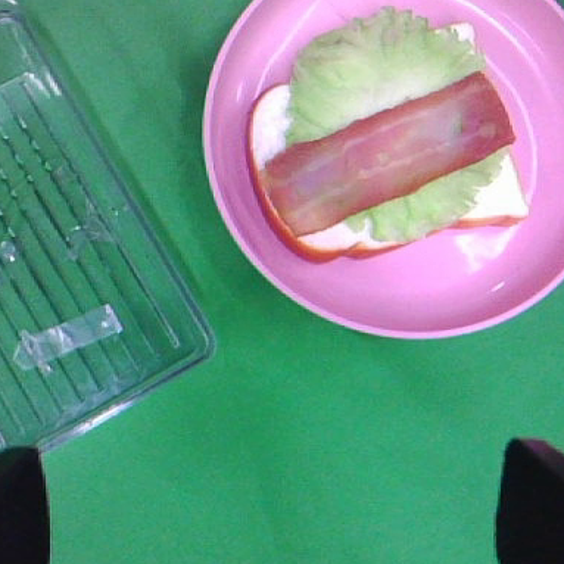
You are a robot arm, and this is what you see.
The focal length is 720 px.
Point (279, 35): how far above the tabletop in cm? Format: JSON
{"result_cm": 1.6}

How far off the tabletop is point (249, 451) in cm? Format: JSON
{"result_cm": 0.0}

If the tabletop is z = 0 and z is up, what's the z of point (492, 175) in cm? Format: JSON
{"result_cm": 2.8}

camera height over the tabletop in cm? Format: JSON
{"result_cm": 37.9}

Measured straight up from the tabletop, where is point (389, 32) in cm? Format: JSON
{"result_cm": 3.0}

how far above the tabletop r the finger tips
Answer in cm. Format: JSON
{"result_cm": 25.7}

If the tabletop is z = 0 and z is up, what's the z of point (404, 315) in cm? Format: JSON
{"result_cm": 1.7}

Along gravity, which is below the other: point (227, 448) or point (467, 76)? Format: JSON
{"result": "point (227, 448)"}

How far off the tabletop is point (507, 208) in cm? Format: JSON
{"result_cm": 2.3}

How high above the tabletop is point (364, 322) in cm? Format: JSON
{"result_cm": 2.8}

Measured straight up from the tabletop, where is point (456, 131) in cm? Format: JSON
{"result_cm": 3.2}

